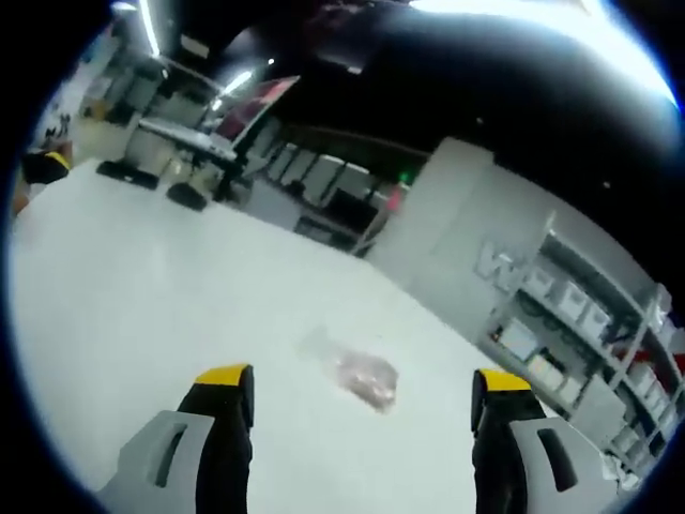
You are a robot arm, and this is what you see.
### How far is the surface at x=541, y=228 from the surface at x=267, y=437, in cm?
Around 339.5cm.

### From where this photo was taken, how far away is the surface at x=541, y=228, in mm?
Maybe 2283mm.

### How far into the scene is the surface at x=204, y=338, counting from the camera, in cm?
16.3cm, roughly.

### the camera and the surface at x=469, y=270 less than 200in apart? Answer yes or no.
Yes

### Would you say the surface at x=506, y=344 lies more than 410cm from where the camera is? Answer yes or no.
No

